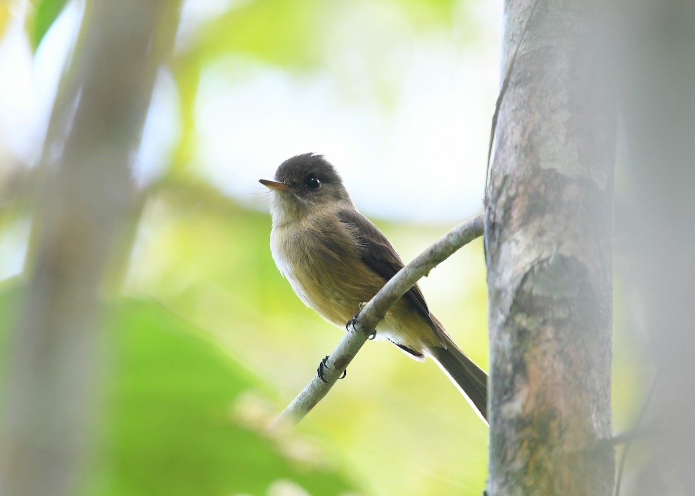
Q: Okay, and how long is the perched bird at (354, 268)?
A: 0.148 m
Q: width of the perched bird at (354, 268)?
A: 0.048 m
